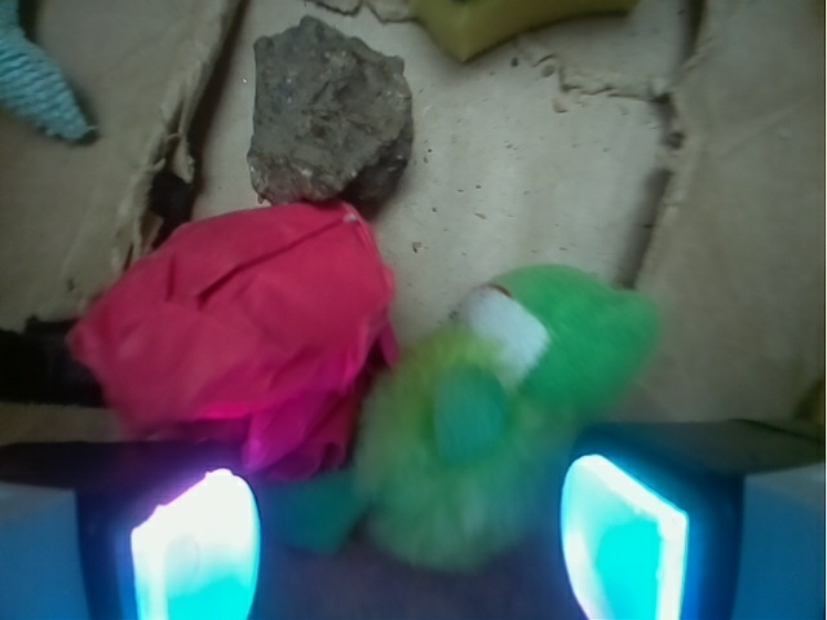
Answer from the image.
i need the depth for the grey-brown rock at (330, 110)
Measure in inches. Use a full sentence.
The grey-brown rock at (330, 110) lies at roughly 3.1 in from the camera.

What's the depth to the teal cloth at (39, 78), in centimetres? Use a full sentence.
The teal cloth at (39, 78) lies at roughly 8.5 cm from the camera.

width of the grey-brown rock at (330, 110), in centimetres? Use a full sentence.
The breadth of the grey-brown rock at (330, 110) is about 3.1 cm.

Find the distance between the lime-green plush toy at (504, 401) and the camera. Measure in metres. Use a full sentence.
The depth of the lime-green plush toy at (504, 401) is 0.072 m.

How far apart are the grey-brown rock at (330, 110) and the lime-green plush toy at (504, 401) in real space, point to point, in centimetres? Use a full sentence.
The grey-brown rock at (330, 110) and the lime-green plush toy at (504, 401) are 6.2 cm apart.

